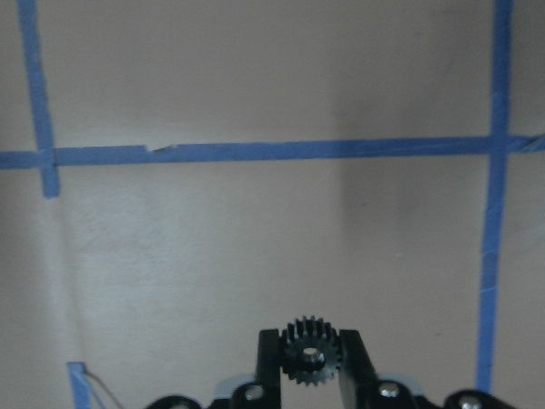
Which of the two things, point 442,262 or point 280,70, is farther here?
point 442,262

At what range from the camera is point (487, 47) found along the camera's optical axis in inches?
8.62

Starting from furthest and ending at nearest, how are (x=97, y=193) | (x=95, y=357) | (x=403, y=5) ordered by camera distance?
1. (x=95, y=357)
2. (x=97, y=193)
3. (x=403, y=5)

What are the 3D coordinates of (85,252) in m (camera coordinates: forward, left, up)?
(0.245, 0.108, -0.028)

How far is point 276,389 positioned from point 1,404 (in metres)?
0.241

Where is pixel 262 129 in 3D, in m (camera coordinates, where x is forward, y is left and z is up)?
(0.229, 0.005, 0.040)

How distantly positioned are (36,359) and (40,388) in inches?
0.79

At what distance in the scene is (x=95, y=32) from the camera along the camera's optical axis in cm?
22.0

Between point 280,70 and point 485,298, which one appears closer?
point 280,70

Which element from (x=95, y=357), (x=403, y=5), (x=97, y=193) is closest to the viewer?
(x=403, y=5)

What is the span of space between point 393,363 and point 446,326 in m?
0.039

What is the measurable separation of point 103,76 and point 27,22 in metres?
0.046

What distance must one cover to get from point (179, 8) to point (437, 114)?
14.6 cm

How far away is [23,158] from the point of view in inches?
9.22

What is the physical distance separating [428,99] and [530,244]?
10.3cm

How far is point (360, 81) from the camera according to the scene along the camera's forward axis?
0.223 meters

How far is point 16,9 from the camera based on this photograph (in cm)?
21.8

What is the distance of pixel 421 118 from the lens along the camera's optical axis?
8.92 inches

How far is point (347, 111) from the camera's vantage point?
22.6 cm

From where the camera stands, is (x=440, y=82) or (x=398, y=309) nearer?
(x=440, y=82)

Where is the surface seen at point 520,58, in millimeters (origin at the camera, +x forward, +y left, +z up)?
(220, -130, 77)

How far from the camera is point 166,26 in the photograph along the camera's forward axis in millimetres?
219

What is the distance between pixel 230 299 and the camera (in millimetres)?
249
